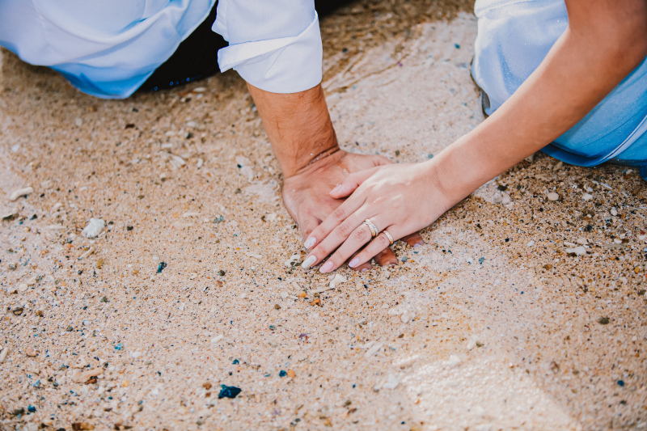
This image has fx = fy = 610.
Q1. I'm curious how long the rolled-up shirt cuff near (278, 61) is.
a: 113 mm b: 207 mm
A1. a

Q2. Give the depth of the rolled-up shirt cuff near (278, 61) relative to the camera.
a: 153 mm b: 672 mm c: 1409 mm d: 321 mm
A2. b

